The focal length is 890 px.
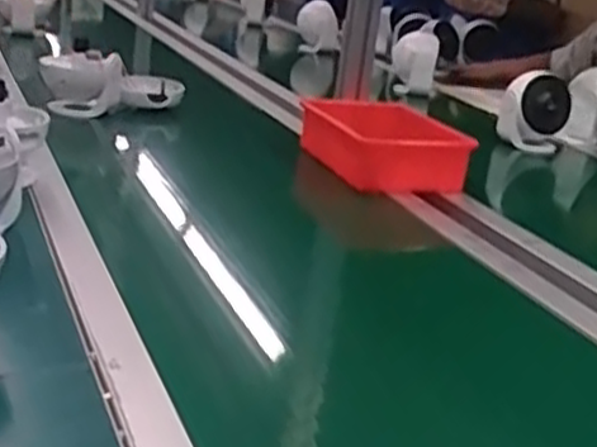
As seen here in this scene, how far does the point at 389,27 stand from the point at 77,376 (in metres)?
1.831

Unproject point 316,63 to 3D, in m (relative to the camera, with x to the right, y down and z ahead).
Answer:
(0.046, -0.417, 2.323)

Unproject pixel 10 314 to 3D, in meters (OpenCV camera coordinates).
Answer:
(-0.237, 0.075, 0.743)

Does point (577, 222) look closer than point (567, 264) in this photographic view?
No

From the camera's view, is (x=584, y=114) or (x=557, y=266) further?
(x=584, y=114)

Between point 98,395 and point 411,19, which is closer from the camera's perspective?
point 98,395

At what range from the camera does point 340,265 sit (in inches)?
57.62

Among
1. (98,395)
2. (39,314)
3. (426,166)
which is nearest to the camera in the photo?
(98,395)

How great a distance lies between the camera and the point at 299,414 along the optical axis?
1.698 metres

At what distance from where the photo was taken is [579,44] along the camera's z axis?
214.7 centimetres

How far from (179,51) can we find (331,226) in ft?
4.216

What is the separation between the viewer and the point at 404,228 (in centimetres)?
119.6

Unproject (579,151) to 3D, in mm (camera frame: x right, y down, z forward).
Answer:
(507, -130, 1595)

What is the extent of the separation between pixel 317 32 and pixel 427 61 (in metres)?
0.564

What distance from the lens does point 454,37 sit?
222.4 centimetres

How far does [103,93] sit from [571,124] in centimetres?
80.9

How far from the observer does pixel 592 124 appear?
1.590 meters

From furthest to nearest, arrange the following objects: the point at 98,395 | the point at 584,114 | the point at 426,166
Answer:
the point at 584,114
the point at 426,166
the point at 98,395

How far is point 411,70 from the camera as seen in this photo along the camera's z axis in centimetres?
185.0

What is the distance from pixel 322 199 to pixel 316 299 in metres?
0.325

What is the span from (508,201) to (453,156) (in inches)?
17.28

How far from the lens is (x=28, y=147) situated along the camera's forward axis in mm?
973

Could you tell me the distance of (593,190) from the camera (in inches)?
66.62
